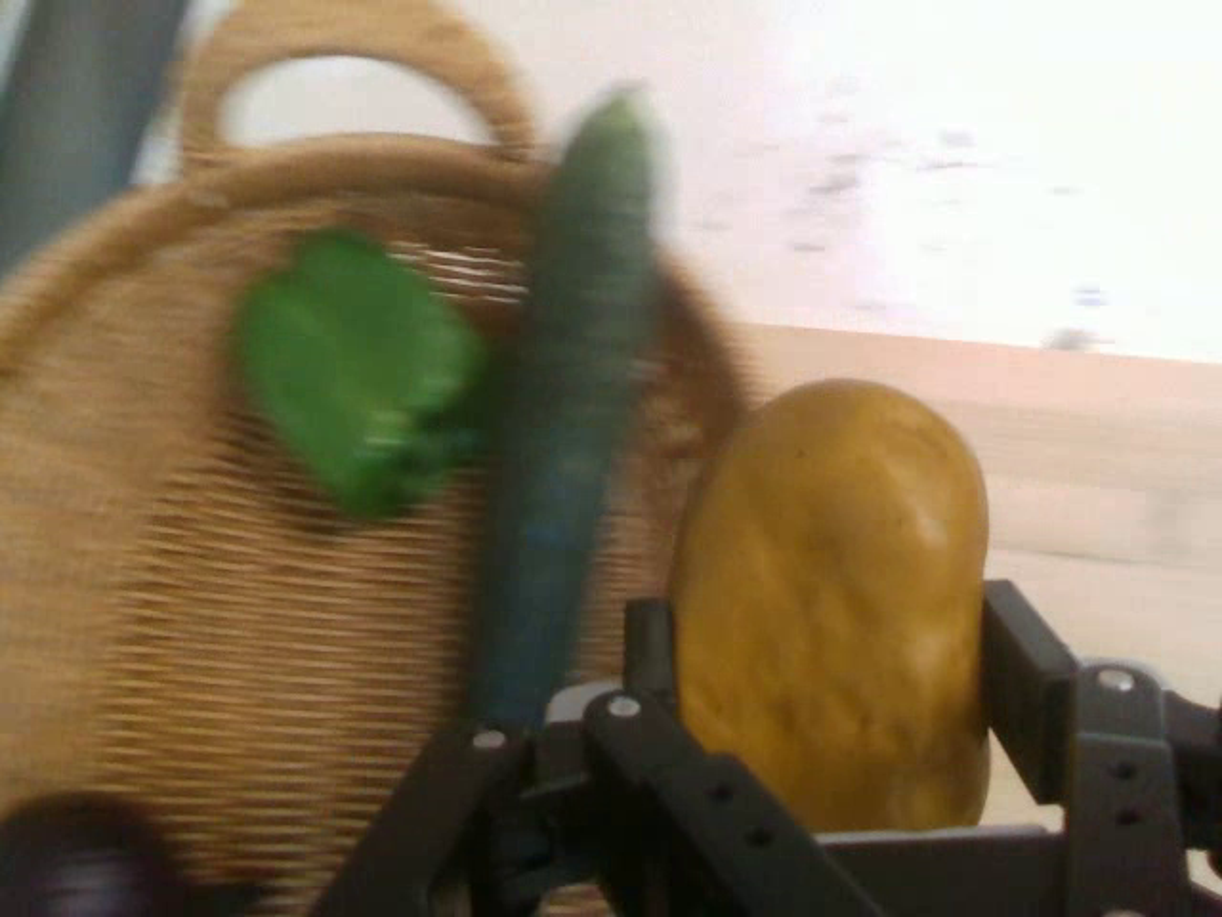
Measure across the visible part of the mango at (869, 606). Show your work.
True size ≈ 4.5 cm
Edges: (673, 606), (982, 606)
Size in pixels = 982 - 673 = 309 px
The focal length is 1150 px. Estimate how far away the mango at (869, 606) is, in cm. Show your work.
Depth = focal length * true size / size in pixels = 1150 * 4.5 / 309 = 16.7 cm
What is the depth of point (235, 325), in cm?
35.6
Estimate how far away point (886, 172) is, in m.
0.400
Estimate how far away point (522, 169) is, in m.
0.339
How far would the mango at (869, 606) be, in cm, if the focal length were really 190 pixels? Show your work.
Depth = focal length * true size / size in pixels = 190 * 4.5 / 309 = 2.8 cm
